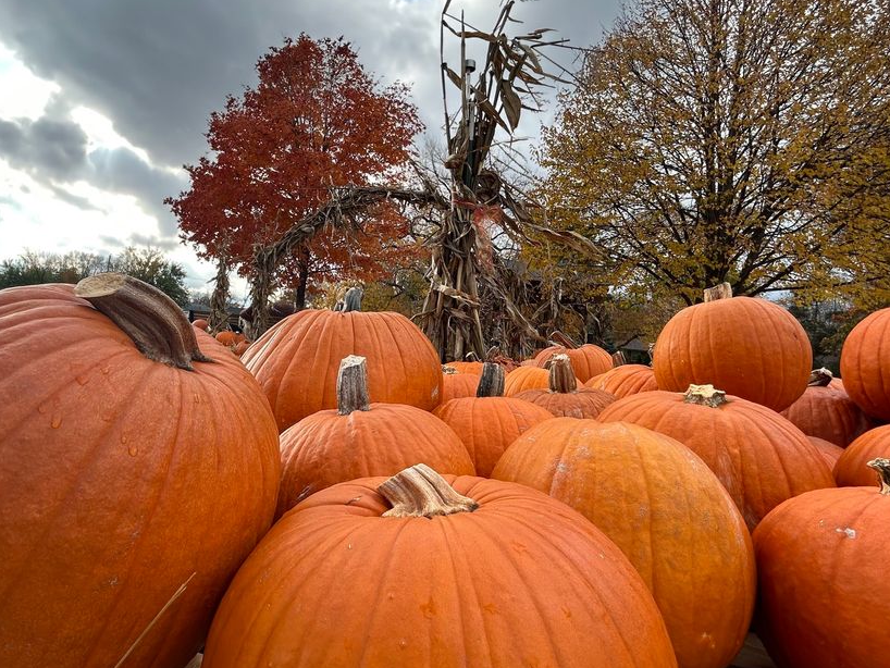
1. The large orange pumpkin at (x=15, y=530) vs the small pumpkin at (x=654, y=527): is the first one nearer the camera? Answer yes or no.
Yes.
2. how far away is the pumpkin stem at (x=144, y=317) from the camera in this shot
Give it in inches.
Looks like 21.3 in.
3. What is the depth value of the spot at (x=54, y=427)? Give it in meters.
Looks like 0.449 m.
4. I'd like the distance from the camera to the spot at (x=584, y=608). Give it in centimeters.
About 42.6 cm.
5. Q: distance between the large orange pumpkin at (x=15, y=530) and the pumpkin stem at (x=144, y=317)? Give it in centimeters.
It comes to 18.3 cm.
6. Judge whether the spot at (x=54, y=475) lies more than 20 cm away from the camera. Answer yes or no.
Yes.
